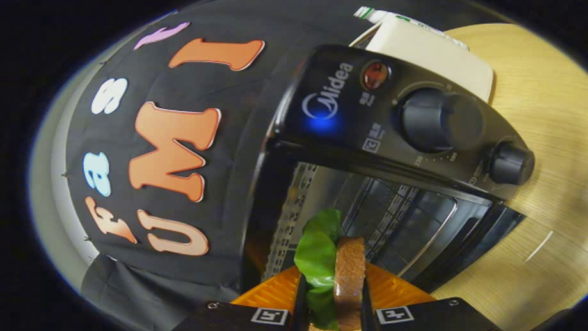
Query: Which one is farther, camera-wise: the spot at pixel (x=417, y=147) or the spot at pixel (x=274, y=208)?
Result: the spot at pixel (x=274, y=208)
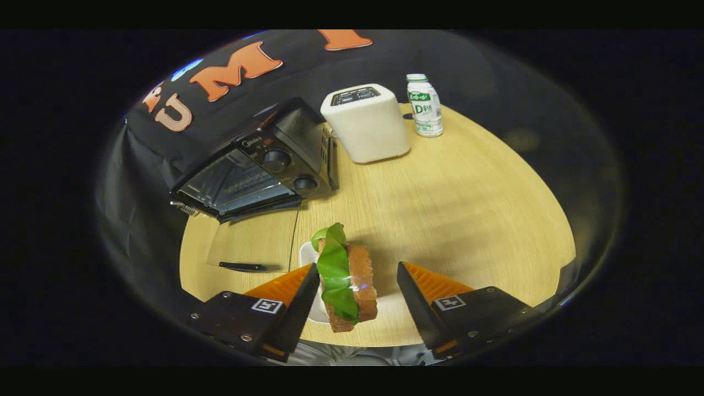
Query: Which one is farther, camera-wise: the spot at pixel (x=386, y=205) or the spot at pixel (x=440, y=313)?
Result: the spot at pixel (x=386, y=205)
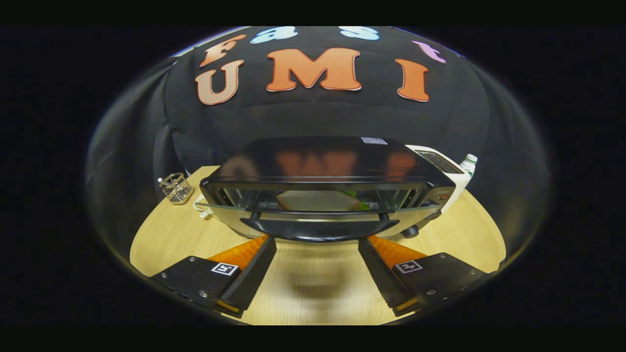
Query: Which one is farther, camera-wise: the spot at pixel (x=228, y=127) or the spot at pixel (x=387, y=97)?
Result: the spot at pixel (x=228, y=127)
